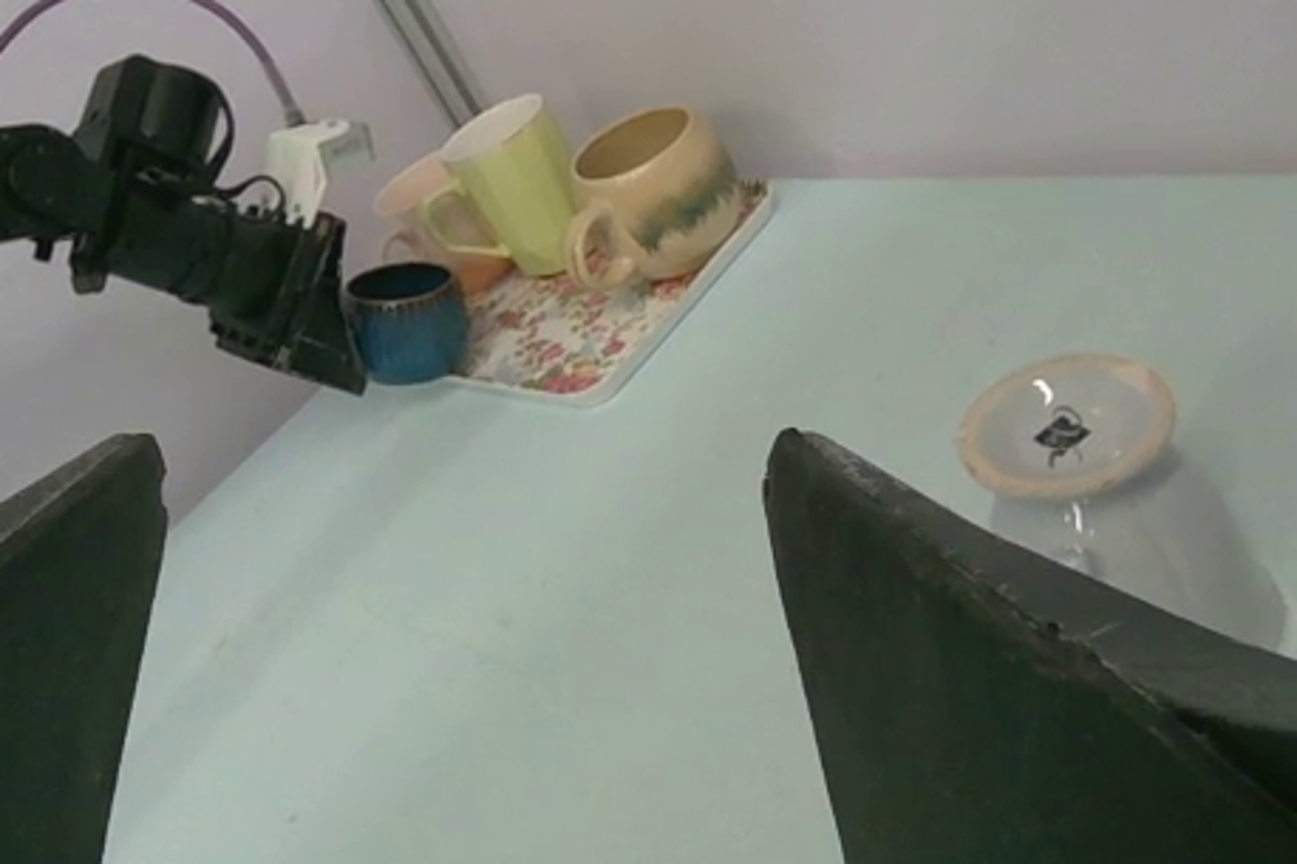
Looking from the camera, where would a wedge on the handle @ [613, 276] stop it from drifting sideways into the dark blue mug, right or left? left
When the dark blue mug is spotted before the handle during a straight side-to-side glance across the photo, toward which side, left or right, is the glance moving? right
